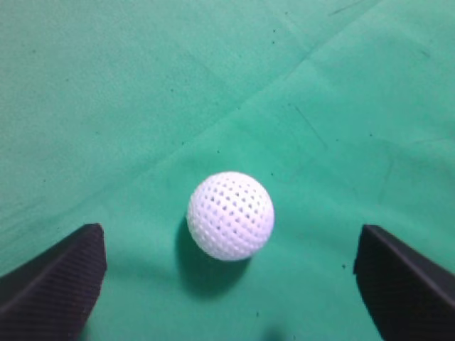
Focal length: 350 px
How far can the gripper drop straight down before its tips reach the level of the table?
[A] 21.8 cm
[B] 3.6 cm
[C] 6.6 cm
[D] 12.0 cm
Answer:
C
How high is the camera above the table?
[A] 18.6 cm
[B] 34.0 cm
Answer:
A
